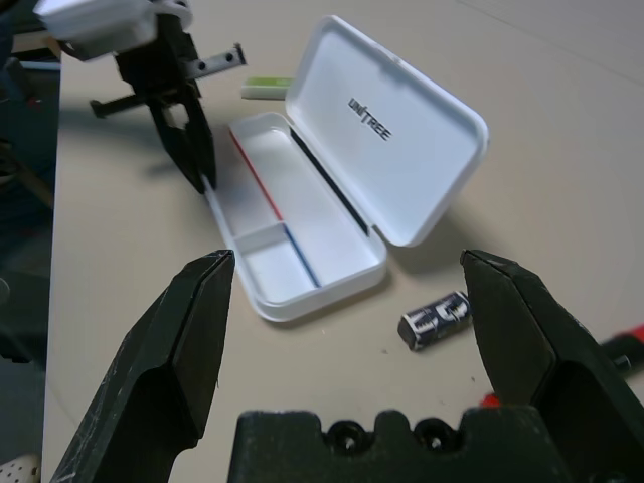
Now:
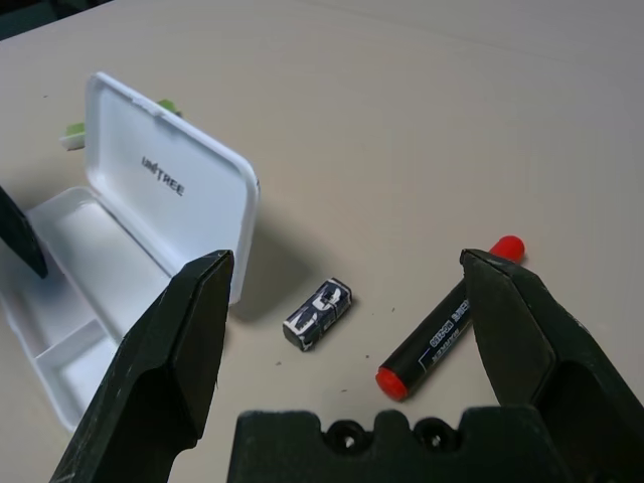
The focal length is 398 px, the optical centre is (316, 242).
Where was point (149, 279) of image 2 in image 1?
[327, 208]
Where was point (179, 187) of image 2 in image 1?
[385, 132]
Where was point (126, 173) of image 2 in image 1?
[327, 110]
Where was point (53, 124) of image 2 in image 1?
[253, 56]
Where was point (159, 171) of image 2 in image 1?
[366, 114]
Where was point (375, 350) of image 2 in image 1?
hidden
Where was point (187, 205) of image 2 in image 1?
[391, 151]
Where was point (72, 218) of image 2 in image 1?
[259, 139]
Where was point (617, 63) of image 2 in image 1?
out of view
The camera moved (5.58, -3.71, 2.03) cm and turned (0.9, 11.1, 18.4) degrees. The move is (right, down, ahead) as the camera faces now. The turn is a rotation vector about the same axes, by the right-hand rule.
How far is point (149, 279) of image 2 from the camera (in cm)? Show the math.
In image 1: (327, 208)
Lens distortion: small
Corrected for the turn = (327, 208) rotated by (-0.9, -11.1, -18.4) degrees = (240, 224)
Disparity in x = 240 - 149 = 91 px
Pixels from centre = 240 - 316 = -76 px
Depth = (focal length * move right - pixels from centre * move ahead) / disparity = (398 * 5.58 - (-76) * 2.03) / 91 = (2220.84 - (-154.28)) / 91 = 2375.12 / 91 = 26.1 cm
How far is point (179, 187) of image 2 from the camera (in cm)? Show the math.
In image 1: (385, 132)
Lens distortion: small
Corrected for the turn = (385, 132) rotated by (-0.9, -11.1, -18.4) degrees = (272, 136)
Disparity in x = 272 - 179 = 93 px
Pixels from centre = 272 - 316 = -44 px
Depth = (focal length * move right - pixels from centre * move ahead) / disparity = (398 * 5.58 - (-44) * 2.03) / 93 = (2220.84 - (-89.32)) / 93 = 2310.16 / 93 = 24.8 cm
